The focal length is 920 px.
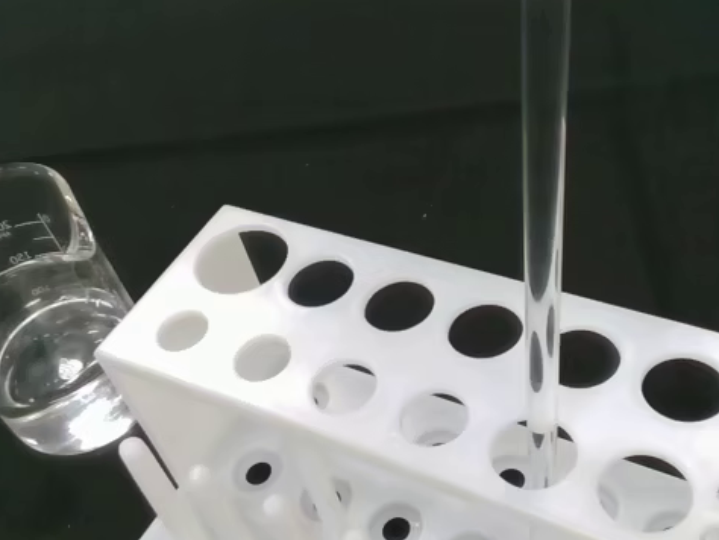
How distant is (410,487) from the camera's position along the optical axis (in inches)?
13.00

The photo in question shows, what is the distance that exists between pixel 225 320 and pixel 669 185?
233 mm

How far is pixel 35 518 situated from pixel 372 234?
18.5 cm

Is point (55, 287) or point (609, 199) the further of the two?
point (609, 199)

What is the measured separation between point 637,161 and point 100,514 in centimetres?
28.2

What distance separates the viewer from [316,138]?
0.494 meters

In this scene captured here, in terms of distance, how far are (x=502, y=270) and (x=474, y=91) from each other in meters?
0.135

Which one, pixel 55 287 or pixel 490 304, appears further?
pixel 55 287

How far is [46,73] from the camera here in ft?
1.941

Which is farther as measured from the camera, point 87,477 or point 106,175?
point 106,175

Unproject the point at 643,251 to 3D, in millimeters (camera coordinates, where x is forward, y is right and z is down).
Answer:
(397, 123, -8)

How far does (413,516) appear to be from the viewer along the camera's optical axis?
1.066ft

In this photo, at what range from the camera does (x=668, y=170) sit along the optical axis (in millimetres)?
428

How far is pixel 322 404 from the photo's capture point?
27.0cm

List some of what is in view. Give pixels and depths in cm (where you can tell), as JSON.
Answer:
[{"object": "glass beaker", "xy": [20, 323]}, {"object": "white test tube rack", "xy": [379, 398], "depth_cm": 25.6}, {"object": "clear glass rod", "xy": [545, 200]}]

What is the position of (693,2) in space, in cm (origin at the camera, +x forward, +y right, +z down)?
(51.7, 18.9, -15.2)

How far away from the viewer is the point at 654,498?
0.310 meters

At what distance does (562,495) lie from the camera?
8.87 inches
